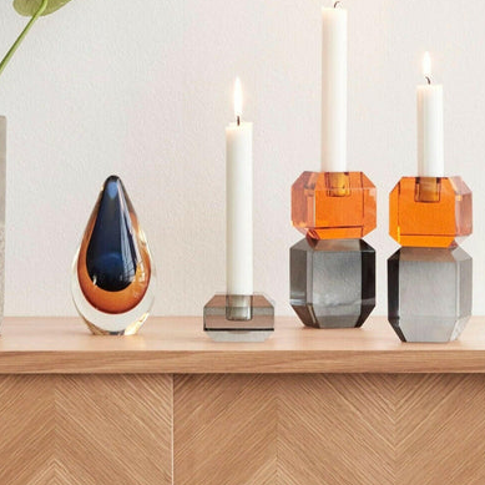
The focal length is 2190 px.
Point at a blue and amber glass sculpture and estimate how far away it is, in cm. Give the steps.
Pixel: (114, 267)
Endpoints: (112, 334), (114, 175)
Apparent size = √((114 − 112)² + (334 − 175)²) = 159 px
Actual size ≈ 13.6 cm
Distance from the camera = focal length × actual size ÷ apparent size = 2190 × 13.6 ÷ 159 = 187.3 cm
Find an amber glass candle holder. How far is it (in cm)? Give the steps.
Pixel: (430, 259)
Endpoints: (428, 343), (432, 176)
Apparent size = √((432 − 428)² + (343 − 176)²) = 167 px
Actual size ≈ 14.2 cm
Distance from the camera = focal length × actual size ÷ apparent size = 2190 × 14.2 ÷ 167 = 186.2 cm
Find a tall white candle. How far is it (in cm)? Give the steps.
Pixel: (240, 202)
Endpoints: (237, 80), (240, 294)
Apparent size = √((240 − 237)² + (294 − 80)²) = 214 px
Actual size ≈ 18.3 cm
Distance from the camera = focal length × actual size ÷ apparent size = 2190 × 18.3 ÷ 214 = 187.3 cm
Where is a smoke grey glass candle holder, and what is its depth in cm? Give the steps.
Pixel: (333, 248)
Endpoints: (331, 329), (334, 171)
Apparent size = √((334 − 331)² + (329 − 171)²) = 158 px
Actual size ≈ 13.7 cm
Distance from the camera = focal length × actual size ÷ apparent size = 2190 × 13.7 ÷ 158 = 189.9 cm
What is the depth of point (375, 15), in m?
2.04
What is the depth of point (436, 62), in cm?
204.3
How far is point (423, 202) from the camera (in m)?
1.86
